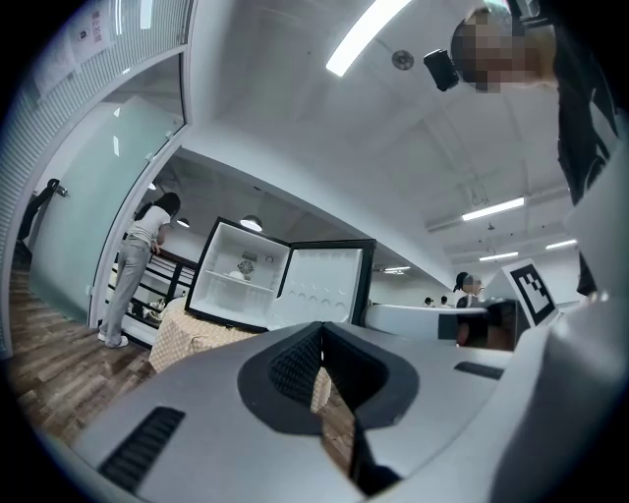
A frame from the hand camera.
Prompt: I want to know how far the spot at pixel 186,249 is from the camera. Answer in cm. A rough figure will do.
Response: 372 cm.

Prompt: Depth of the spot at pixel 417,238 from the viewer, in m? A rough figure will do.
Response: 3.45 m.

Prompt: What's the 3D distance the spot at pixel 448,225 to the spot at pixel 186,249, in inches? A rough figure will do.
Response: 303 in.

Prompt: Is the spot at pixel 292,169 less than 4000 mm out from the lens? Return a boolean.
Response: True

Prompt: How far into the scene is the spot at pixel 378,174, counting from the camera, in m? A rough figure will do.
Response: 2.81 m.

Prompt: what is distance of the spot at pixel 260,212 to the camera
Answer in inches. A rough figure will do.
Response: 149 in.

